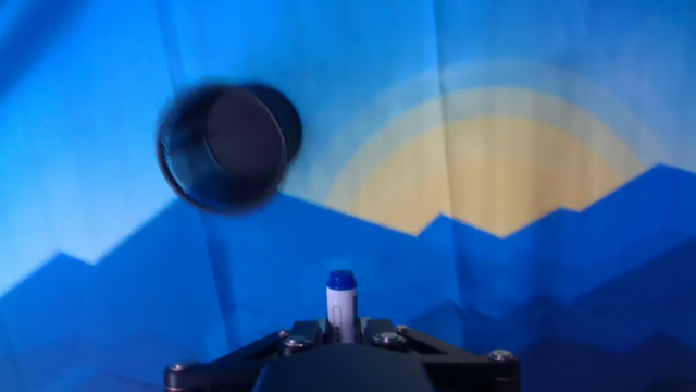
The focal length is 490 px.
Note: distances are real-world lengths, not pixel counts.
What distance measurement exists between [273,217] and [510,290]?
224 mm

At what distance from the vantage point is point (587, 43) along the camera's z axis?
39.6 cm

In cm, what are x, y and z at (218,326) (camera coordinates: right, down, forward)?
(-12.5, 12.6, 46.3)

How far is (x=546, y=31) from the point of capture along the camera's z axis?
0.395 meters

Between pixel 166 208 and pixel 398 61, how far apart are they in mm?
239

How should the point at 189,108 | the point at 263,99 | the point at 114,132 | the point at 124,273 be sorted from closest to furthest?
1. the point at 263,99
2. the point at 189,108
3. the point at 114,132
4. the point at 124,273

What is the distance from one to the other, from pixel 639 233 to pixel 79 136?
49.4cm

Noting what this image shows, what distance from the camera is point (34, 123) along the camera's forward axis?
0.424m

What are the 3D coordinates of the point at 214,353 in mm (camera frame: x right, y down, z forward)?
(-130, 154, 469)

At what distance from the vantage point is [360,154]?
42.3 centimetres

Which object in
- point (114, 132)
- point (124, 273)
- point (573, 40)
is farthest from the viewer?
point (124, 273)

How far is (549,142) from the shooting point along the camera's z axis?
0.416m

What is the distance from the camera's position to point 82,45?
1.338 ft

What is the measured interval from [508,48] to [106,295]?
1.372 ft

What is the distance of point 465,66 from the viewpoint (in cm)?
40.3

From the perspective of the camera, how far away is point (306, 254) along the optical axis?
0.445 meters

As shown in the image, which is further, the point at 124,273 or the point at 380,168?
the point at 124,273

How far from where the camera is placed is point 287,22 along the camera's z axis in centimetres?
39.9

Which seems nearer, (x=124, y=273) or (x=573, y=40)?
(x=573, y=40)

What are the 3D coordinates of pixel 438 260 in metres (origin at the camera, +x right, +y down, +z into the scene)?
(0.079, 0.062, 0.443)

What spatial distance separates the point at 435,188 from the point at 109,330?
333 mm

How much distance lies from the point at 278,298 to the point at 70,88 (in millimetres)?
255

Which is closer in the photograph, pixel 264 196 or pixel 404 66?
pixel 264 196
